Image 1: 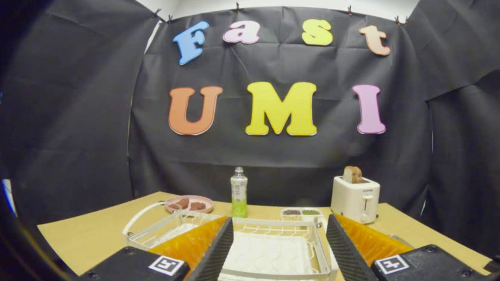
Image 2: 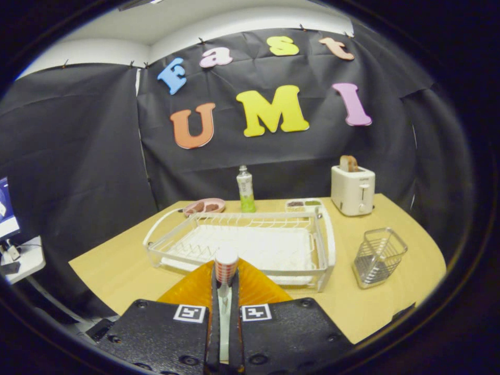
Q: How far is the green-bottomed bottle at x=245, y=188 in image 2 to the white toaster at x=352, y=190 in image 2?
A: 41.0 cm
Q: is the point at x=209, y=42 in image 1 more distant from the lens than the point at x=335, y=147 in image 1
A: yep
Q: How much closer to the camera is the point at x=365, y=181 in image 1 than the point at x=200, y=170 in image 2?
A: 44.4 cm
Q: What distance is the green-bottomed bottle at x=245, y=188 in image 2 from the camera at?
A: 67.1 cm
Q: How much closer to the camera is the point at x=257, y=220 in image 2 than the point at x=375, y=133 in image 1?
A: 21.4 cm
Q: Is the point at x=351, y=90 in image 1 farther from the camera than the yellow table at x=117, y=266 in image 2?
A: yep
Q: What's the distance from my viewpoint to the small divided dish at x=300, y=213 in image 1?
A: 65.5 cm
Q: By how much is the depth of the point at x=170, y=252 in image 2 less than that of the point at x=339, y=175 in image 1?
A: 43.1 cm
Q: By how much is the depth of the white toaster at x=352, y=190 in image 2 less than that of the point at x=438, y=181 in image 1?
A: 10.8 cm
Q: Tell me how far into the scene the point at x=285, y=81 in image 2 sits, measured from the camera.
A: 74.2 cm
